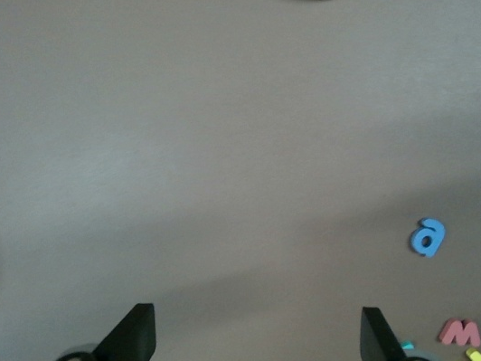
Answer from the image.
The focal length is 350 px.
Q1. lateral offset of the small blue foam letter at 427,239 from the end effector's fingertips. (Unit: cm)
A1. right: 14.8

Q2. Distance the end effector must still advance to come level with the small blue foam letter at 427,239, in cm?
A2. 16.4

